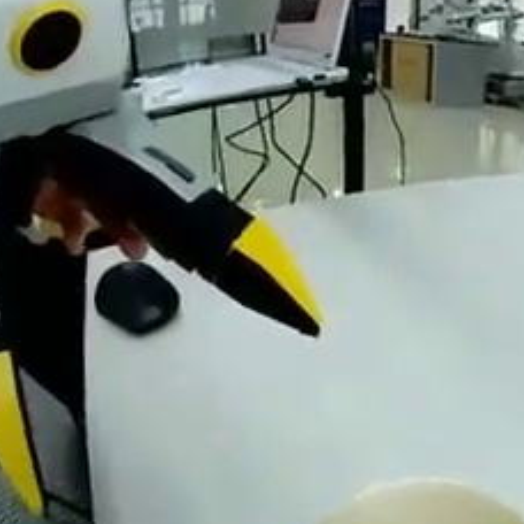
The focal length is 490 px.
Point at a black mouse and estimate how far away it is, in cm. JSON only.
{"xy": [136, 299], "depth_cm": 39.8}
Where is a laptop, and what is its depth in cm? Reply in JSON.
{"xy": [281, 19], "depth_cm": 73.4}
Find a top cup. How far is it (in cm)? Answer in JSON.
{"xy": [465, 520], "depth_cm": 13.7}
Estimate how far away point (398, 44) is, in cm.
449.1
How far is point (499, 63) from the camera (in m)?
4.34
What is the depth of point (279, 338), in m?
0.38
